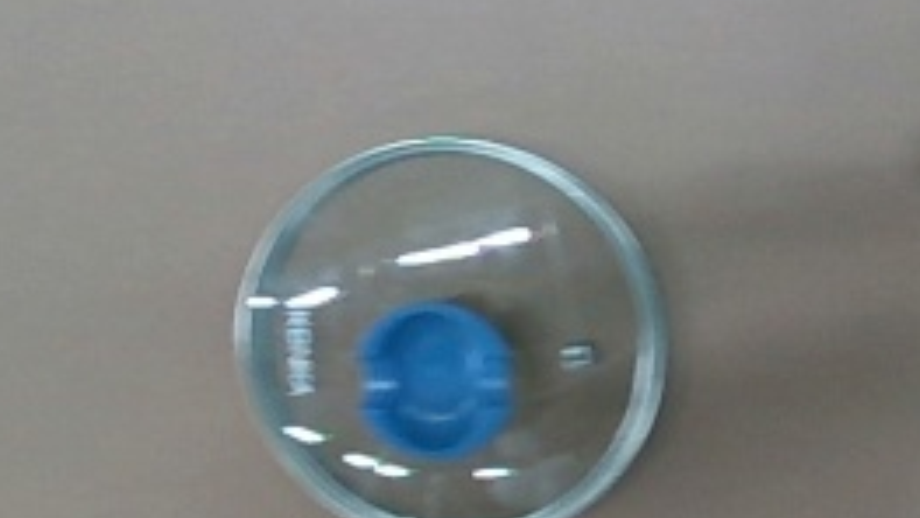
gripper aperture needed for the blue knob at (439,358)? Tell me briefly.
Roughly 5.5 cm.

What depth does the camera see the blue knob at (439,358) at? Tell me briefly.
50.9 cm, roughly.

